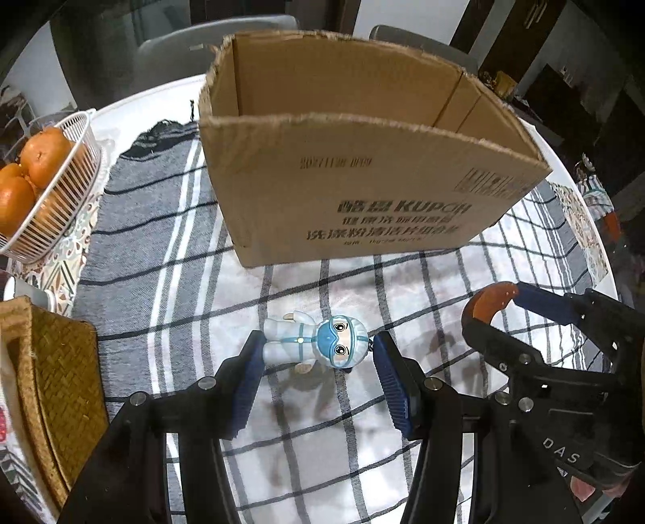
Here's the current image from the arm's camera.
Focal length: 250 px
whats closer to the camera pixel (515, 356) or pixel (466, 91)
pixel (515, 356)
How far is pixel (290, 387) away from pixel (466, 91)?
about 13.0 in
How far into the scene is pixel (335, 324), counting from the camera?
about 4.4 in
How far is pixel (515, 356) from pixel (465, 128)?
about 9.0 in
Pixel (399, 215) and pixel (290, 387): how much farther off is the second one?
about 1.0 in
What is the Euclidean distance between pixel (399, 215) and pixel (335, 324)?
about 3.6 in
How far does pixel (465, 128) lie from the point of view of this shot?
about 7.7 in
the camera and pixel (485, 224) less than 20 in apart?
yep
